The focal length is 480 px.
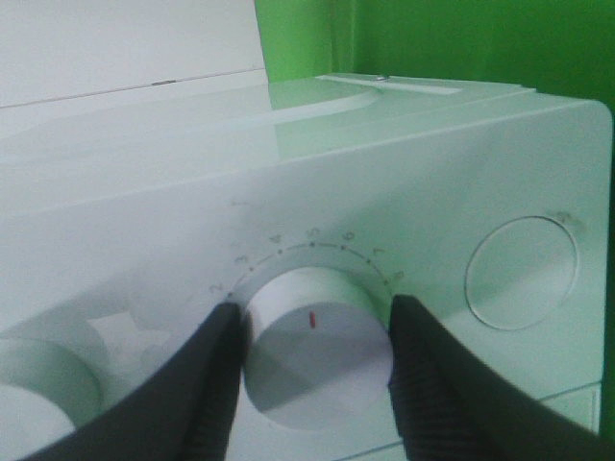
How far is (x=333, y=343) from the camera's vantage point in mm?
106

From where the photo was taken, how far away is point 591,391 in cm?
15.4

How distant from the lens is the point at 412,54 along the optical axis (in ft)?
0.840

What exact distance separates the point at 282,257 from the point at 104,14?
2.318 ft

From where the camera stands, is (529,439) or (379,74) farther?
(379,74)

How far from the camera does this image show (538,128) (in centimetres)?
12.6

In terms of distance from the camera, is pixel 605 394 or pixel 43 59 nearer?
pixel 605 394

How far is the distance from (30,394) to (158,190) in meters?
0.050

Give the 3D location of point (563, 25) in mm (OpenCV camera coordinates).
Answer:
(81, -60, 155)

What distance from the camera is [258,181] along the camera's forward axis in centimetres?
10.9

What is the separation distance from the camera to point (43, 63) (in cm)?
72.5

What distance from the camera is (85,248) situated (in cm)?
10.8

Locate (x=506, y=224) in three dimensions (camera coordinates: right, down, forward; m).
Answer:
(0.054, 0.003, 0.130)

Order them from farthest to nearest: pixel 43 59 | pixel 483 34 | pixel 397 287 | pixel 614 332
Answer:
pixel 43 59 → pixel 483 34 → pixel 614 332 → pixel 397 287

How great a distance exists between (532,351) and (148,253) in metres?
0.113

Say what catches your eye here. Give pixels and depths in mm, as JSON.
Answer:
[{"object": "round white button", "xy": [522, 271], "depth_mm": 135}]

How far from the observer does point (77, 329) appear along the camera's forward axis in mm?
112

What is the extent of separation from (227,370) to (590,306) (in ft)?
0.367
